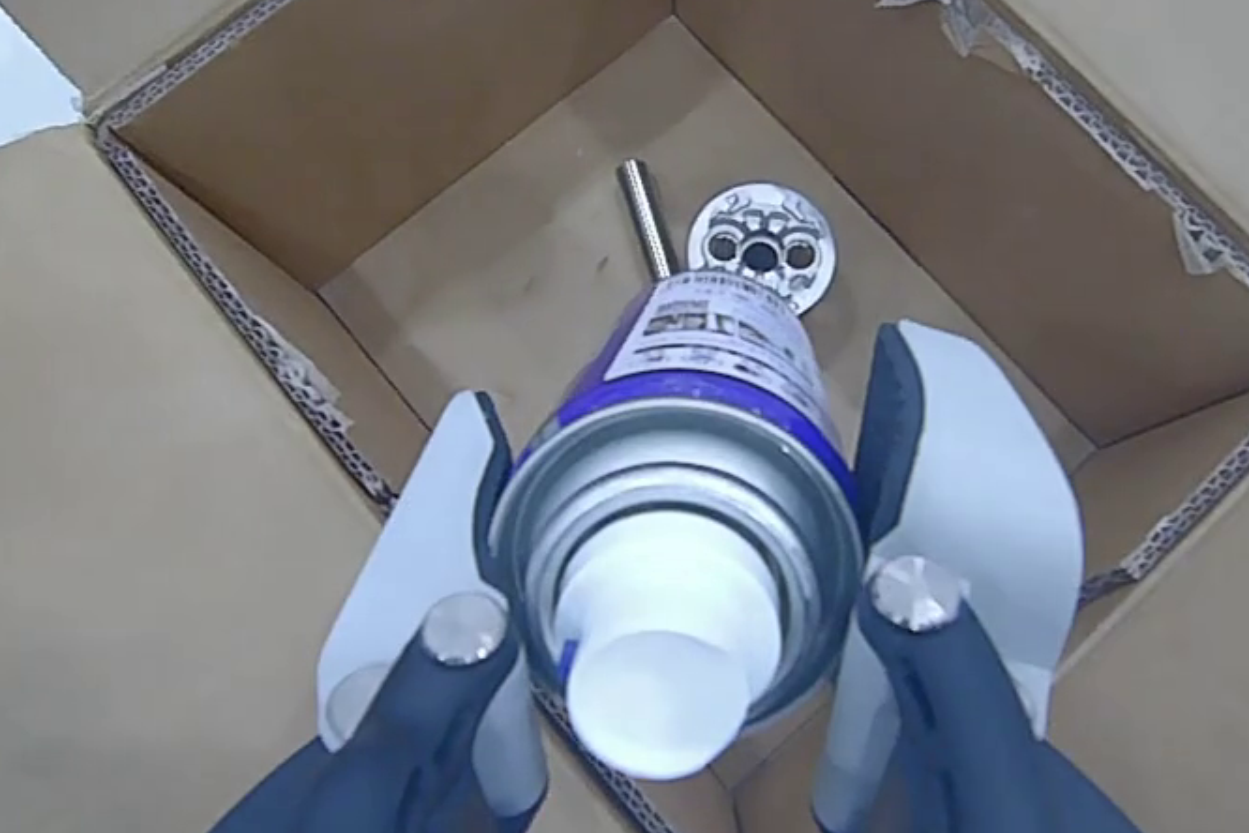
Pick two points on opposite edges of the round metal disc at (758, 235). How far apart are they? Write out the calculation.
Real size ≈ 5.8 cm
Opposite edges: (700, 210), (834, 268)
Apparent size = √((834 − 700)² + (268 − 210)²) = 146 px
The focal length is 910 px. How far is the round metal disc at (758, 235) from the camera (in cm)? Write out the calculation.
Depth = focal length × real size ÷ apparent size = 910 × 5.8 ÷ 146 = 36.2 cm
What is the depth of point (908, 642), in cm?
8.6
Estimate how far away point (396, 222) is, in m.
0.414
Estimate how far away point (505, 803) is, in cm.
8.9
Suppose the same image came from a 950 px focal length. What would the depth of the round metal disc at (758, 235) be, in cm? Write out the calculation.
Depth = focal length × real size ÷ apparent size = 950 × 5.8 ÷ 146 = 37.7 cm
